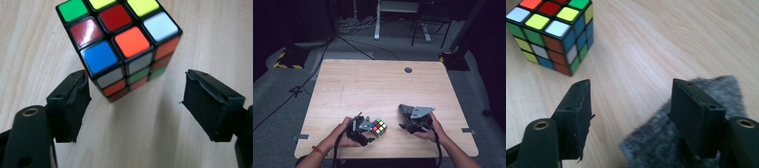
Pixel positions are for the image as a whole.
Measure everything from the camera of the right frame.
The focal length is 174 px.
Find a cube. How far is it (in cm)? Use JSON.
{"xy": [551, 28], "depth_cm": 13.9}
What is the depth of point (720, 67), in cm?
20.6
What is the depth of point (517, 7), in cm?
14.7
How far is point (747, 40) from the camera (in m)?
0.234
